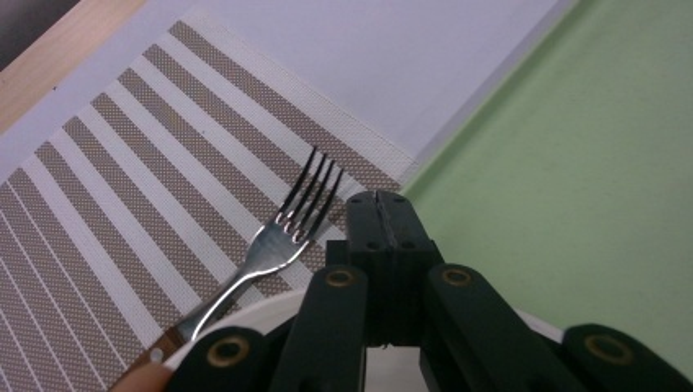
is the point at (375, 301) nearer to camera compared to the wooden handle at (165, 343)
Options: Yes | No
Yes
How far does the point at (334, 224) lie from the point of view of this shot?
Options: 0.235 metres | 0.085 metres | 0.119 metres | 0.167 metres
0.167 metres
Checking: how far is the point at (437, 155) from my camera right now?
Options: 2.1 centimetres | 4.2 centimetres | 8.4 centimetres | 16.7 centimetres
16.7 centimetres
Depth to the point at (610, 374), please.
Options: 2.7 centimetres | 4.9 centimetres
4.9 centimetres
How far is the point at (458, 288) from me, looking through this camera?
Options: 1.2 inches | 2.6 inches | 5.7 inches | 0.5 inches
2.6 inches
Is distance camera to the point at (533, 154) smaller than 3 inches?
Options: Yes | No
No
